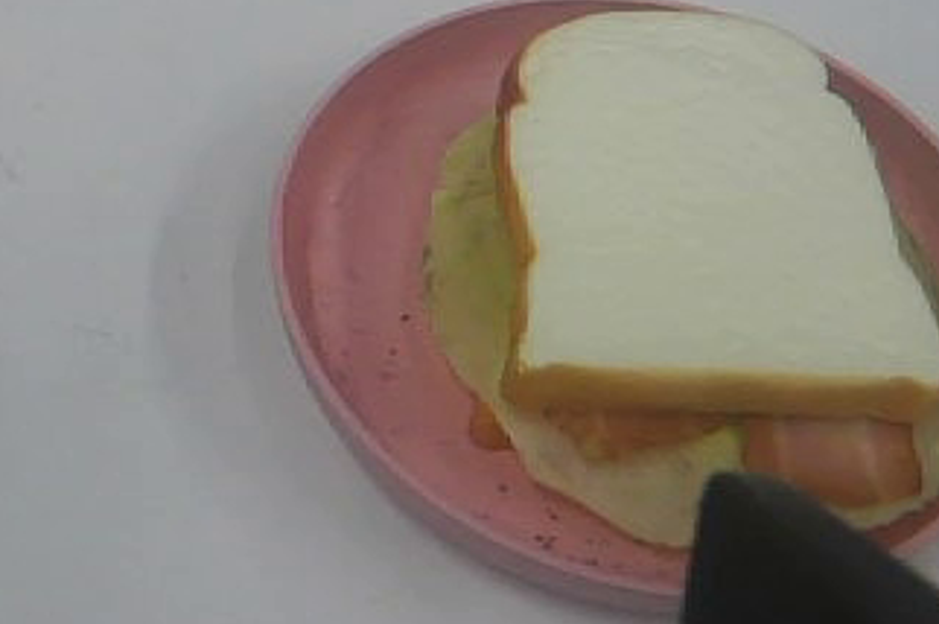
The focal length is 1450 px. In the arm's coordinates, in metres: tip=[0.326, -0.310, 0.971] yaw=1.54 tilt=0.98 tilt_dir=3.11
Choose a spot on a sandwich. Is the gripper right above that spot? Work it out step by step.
Sandwich: at (721, 220)
Spot straight below the gripper: below the picture
Offset right in the picture ≈ 0.131 m
Offset up in the picture ≈ 0.176 m
Picture right, in the arm's axes = (cos(yaw), sin(yaw)) = (cos(1.54), sin(1.54)) = (0.031, 1.000)
Picture up, in the arm's axes = (-sin(yaw), cos(yaw)) = (-1.000, 0.031)
Move = offset right × picture right + offset up × picture up = 0.131 × (0.031, 1.000) + 0.176 × (-1.000, 0.031) = (-0.172, 0.136) m
New position = tip + move = (0.326, -0.310) + (-0.172, 0.136) = (0.154, -0.174) m
Length of the move = √((-0.172)² + 0.136²) = 0.219 m
Lined up (within 0.02 m)? 0.219 ≥ 0.02, so no
